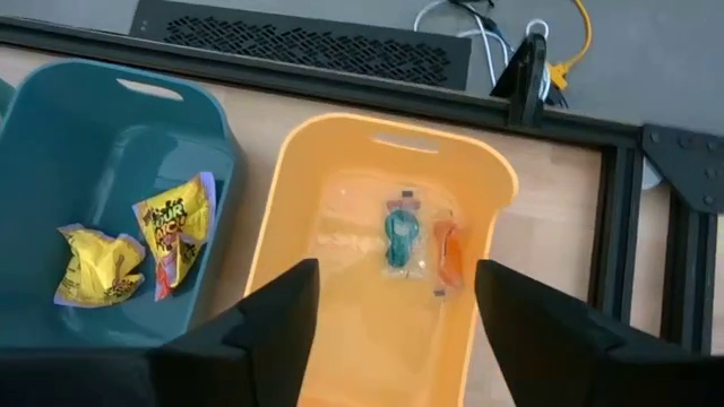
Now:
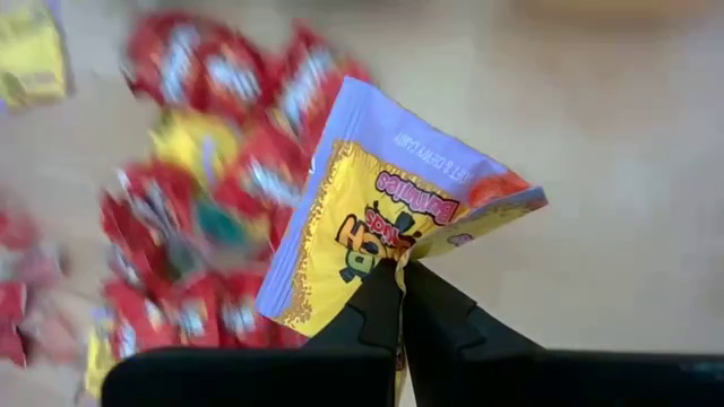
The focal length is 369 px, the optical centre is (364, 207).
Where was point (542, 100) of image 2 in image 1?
out of view
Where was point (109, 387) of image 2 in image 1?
on the gripper
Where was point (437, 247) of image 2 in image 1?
moved
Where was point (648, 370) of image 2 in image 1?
on the gripper
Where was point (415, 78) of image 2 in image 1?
out of view
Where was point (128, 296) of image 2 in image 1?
out of view
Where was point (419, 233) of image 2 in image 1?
moved
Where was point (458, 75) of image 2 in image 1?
out of view
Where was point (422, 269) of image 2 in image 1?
on the gripper
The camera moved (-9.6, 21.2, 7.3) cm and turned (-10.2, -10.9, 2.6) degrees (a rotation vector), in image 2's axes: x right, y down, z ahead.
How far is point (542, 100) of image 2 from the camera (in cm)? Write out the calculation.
In image 1: out of view, so can't triangulate
Depth ≈ 22.8 cm
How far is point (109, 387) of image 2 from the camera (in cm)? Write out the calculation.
In image 1: it moves with the camera, so can't triangulate
Depth ≈ 3.6 cm
